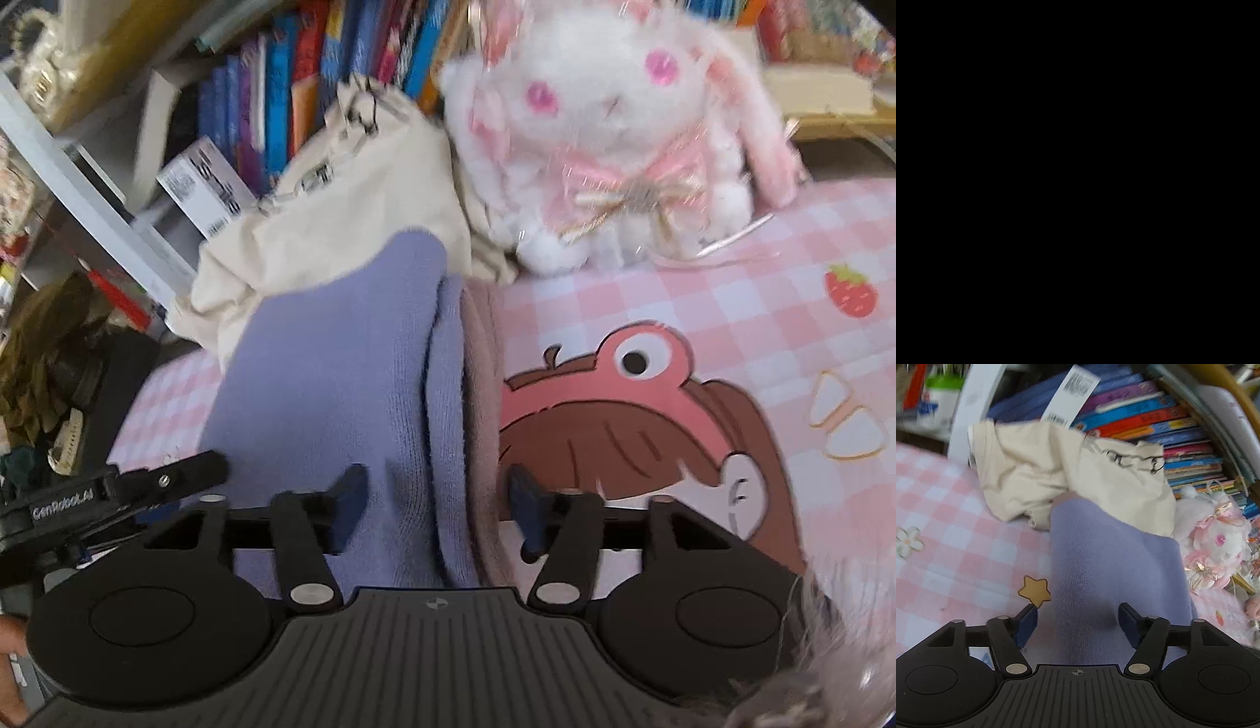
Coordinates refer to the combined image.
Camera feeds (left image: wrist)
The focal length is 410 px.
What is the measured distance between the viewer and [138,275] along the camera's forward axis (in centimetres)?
36.2

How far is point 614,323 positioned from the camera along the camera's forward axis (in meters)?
0.21

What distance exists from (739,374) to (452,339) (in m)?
0.14

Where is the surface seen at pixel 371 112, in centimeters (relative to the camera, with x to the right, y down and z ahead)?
(-4.6, -19.5, 26.6)

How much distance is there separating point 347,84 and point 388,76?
0.109 ft

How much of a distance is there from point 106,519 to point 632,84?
0.29 m

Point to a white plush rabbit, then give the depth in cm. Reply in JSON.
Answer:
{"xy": [617, 140], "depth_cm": 16.4}

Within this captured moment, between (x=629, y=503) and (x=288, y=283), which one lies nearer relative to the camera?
(x=629, y=503)

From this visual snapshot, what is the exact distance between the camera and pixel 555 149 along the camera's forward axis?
0.18 m

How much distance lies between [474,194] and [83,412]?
57.6 centimetres

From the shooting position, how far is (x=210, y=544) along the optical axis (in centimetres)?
6.6

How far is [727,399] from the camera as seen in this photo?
156 mm

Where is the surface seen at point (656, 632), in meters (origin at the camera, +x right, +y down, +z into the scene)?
(0.031, 0.036, 0.044)

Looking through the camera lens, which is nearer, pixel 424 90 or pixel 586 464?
pixel 586 464

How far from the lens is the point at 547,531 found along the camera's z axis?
0.09 m

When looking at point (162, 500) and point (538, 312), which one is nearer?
point (162, 500)

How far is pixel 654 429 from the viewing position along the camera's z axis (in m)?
0.17

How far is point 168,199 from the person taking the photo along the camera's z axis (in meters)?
0.37
